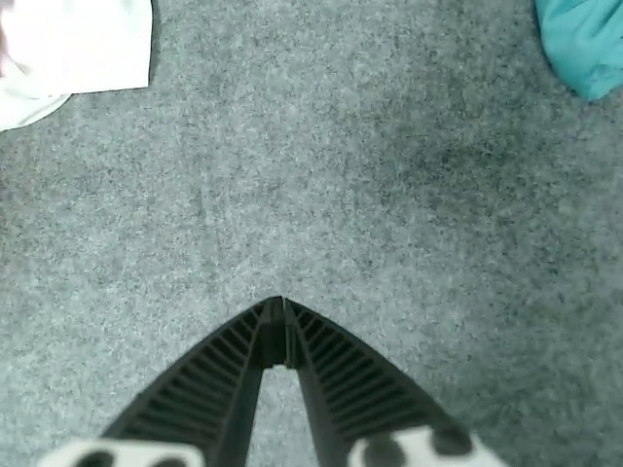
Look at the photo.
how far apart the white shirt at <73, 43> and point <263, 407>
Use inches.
8.7 inches.

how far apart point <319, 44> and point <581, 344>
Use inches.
8.1 inches.

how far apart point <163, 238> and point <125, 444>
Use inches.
7.2 inches.

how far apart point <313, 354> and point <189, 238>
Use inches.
6.2 inches.

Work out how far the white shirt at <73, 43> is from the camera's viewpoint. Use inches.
9.2 inches.

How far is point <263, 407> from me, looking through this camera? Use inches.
9.5 inches.

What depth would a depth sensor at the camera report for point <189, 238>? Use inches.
9.7 inches.

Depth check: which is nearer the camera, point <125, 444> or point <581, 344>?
Point <125, 444>.

